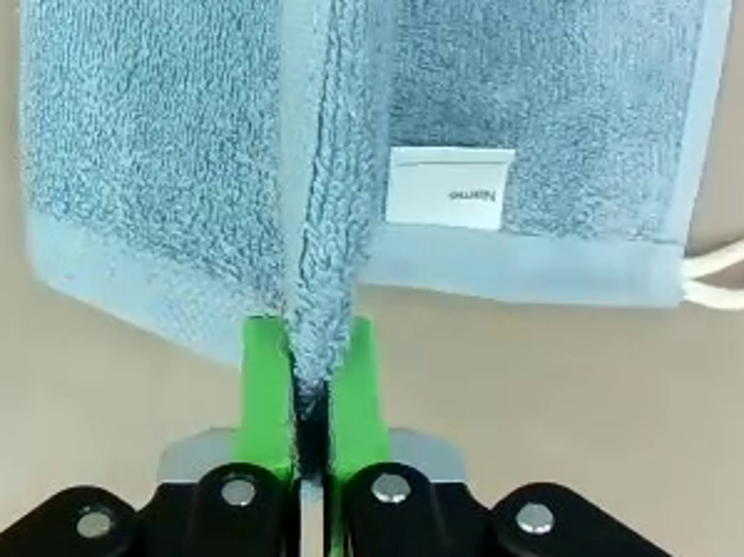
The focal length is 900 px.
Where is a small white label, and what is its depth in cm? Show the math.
Position in the image: (444, 185)
Edge pixels: (446, 224), (452, 147)
Size in the image = √((452 − 446)² + (224 − 147)²) = 77 px
Real size ≈ 2.1 cm
Distance from the camera = focal length × real size / size in the image = 900 × 2.1 / 77 = 24.5 cm
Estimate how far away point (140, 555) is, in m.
0.097
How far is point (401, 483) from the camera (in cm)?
10.5
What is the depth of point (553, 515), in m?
0.097
